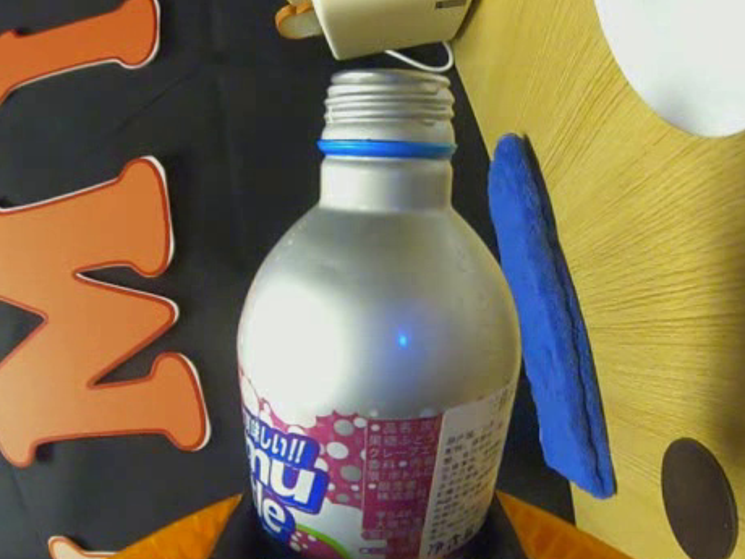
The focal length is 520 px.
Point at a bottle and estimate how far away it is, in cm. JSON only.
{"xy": [378, 328], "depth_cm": 8.4}
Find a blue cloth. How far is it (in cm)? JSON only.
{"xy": [528, 242], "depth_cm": 35.3}
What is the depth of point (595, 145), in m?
0.249
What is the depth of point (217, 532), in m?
0.112
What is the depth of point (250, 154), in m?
0.478
